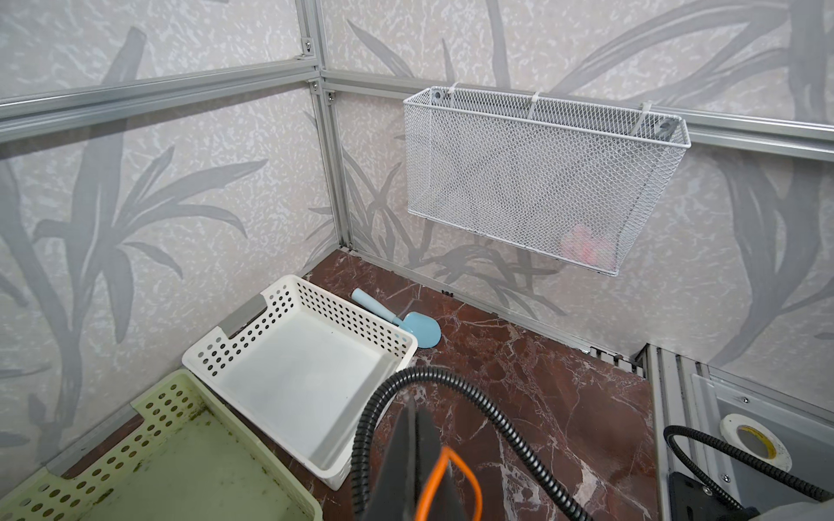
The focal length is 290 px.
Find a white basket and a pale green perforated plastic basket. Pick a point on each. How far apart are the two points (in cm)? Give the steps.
White basket: pixel (548, 174), depth ≈ 39.4 cm
Pale green perforated plastic basket: pixel (192, 467), depth ≈ 39.6 cm
Difference in the image plane ≈ 60.9 cm
Depth difference = 39.6 - 39.4 = 0.2 cm
Distance = √(difference in the image plane² + depth difference²) = √(60.9² + 0.2²) = 60.9 cm
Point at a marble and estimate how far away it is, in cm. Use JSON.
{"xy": [577, 406], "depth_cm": 47.1}
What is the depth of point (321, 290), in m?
0.534
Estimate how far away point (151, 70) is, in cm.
38.8
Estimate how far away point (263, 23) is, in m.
0.490
